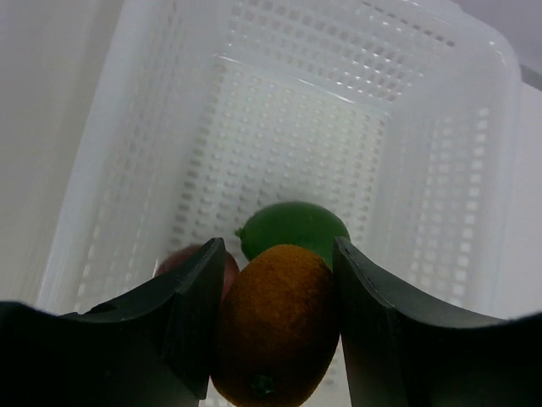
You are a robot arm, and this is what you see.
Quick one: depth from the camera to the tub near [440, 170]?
It's about 27.2 cm away.
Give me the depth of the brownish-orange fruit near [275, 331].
10.4 cm.
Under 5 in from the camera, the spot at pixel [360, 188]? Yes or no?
No.
